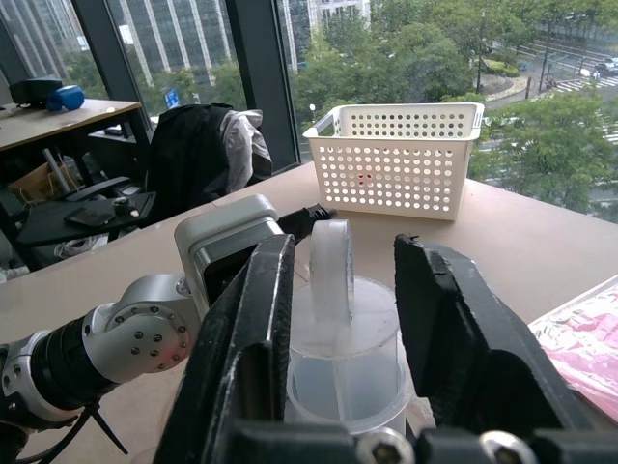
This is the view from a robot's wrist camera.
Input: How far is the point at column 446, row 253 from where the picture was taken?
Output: approx. 7.9 cm
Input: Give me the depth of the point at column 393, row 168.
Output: approx. 53.9 cm
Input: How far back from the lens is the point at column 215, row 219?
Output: approx. 17.5 cm
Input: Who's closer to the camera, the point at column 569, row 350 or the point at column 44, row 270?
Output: the point at column 569, row 350
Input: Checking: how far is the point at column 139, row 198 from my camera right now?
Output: approx. 117.5 cm
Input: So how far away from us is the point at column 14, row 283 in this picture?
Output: approx. 59.7 cm
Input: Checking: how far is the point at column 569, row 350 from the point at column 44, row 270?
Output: approx. 71.1 cm
